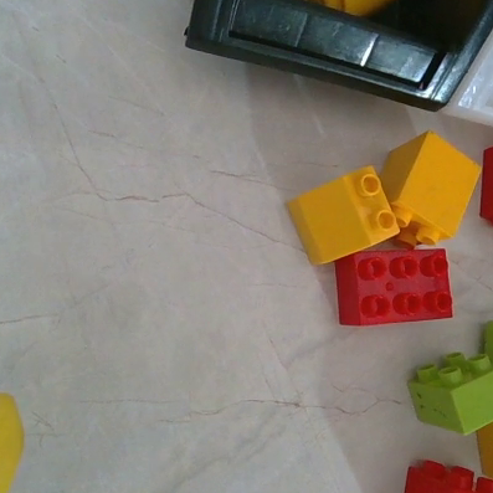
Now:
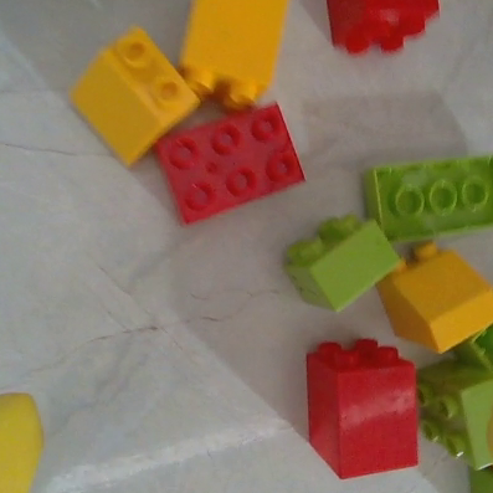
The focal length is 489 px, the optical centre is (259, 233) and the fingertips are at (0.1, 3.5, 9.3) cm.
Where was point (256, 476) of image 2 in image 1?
out of view
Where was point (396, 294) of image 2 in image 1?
out of view
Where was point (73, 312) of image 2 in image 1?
[239, 371]
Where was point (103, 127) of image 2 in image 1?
[316, 229]
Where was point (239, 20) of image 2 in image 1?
[441, 182]
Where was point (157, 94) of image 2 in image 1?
[375, 219]
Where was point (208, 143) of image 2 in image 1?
[390, 265]
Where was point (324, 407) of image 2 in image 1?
out of view
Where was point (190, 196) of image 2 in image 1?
[366, 303]
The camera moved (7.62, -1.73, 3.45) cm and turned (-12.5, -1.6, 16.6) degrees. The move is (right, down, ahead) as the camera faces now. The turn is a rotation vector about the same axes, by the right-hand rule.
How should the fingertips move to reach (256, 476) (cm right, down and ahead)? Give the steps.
Match in image 1: out of view, so can't triangulate
Estimated depth ≈ 19.5 cm
Right of the camera = (x - centre x) * depth / focal length = (256 - 259) * 19.5 / 489 = -0.1 cm
Down from the camera = (y - centre y) * depth / focal length = (476 - 233) * 19.5 / 489 = 9.7 cm
Offset = (right, down, depth) - fingertips = (-0.1, 9.7, 19.5) - (0.1, 3.5, 9.3) = (-0.2, 6.2, 10.2) cm
Is that point where the fingertips would close? no
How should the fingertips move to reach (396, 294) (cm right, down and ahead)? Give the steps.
Match in image 1: out of view, so can't triangulate
Estimated depth ≈ 19.6 cm
Right of the camera = (x - centre x) * depth / focal length = (396 - 259) * 19.6 / 489 = 5.5 cm
Down from the camera = (y - centre y) * depth / focal length = (294 - 233) * 19.6 / 489 = 2.4 cm
Offset = (right, down, depth) - fingertips = (5.5, 2.4, 19.6) - (0.1, 3.5, 9.3) = (5.4, -1.1, 10.3) cm
Is that point where the fingertips would close? no
